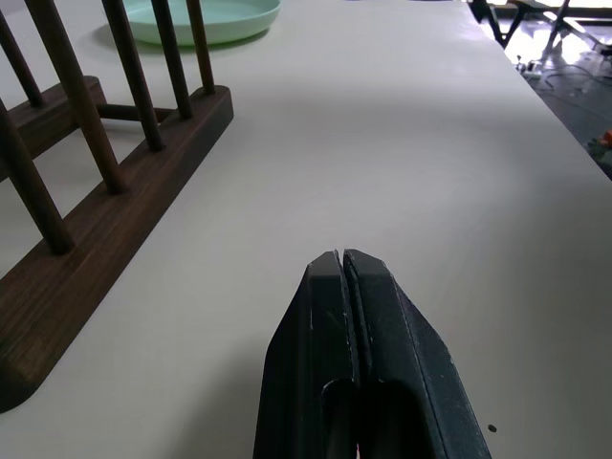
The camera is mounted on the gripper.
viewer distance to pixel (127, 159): 197 millimeters
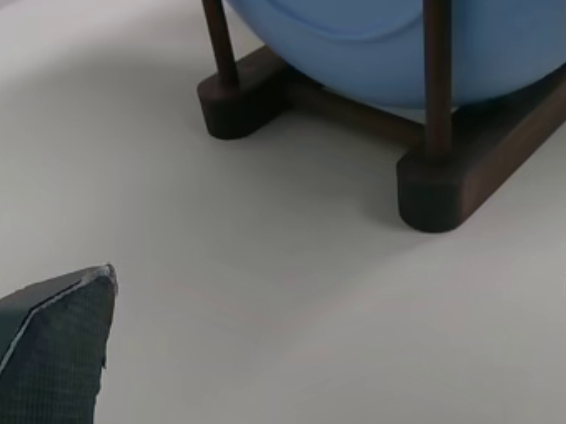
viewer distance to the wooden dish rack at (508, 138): 228 millimeters
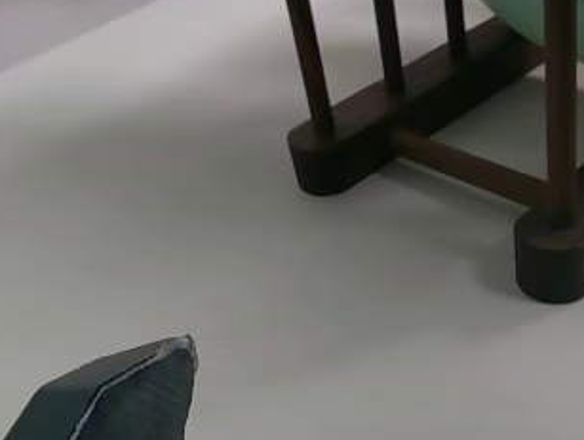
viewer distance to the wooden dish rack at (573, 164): 204 millimeters
